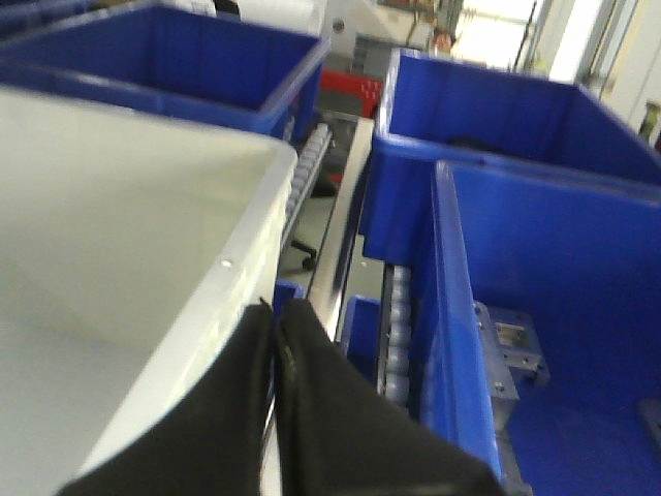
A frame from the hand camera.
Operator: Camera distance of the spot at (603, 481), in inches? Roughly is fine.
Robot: 16 in.
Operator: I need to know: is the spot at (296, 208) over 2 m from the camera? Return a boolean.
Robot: False
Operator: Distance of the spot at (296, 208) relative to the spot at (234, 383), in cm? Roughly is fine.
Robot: 64 cm.
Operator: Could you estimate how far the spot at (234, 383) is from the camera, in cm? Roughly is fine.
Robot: 9 cm.
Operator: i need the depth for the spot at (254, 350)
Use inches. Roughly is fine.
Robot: 4 in.
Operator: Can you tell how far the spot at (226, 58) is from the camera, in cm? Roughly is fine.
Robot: 100 cm.
